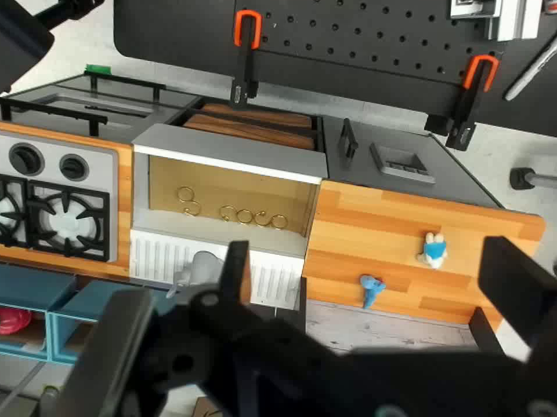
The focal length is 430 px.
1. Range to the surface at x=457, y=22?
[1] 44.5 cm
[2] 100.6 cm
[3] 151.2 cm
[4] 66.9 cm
1
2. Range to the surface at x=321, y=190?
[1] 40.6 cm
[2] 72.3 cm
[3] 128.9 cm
2
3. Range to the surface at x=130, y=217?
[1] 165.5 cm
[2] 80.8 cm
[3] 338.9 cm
2
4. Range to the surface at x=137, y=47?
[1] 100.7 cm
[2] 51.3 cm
2
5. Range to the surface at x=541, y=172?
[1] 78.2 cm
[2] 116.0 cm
2
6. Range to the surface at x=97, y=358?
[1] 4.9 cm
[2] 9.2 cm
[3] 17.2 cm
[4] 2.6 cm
2
